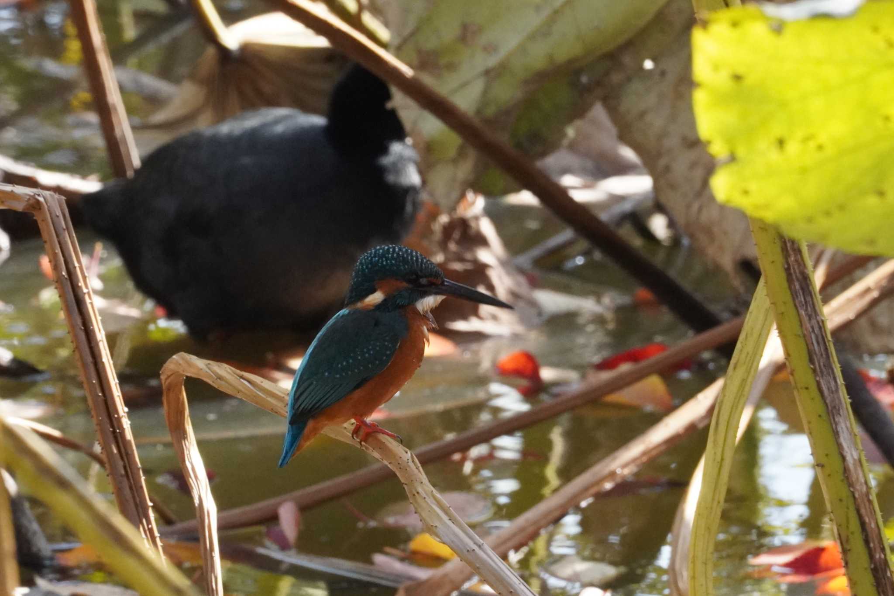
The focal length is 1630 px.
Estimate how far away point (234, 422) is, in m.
1.15
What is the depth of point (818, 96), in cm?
48.2
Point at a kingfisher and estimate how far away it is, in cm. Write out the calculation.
Location: (370, 345)
Endpoints: (279, 465), (431, 263)
Size in pixels = √((431 − 279)² + (465 − 263)²) = 253 px
Actual size ≈ 12.0 cm
Distance from the camera = focal length × actual size ÷ size in pixels = 1630 × 12.0 ÷ 253 = 77.3 cm
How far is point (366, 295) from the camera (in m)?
0.80
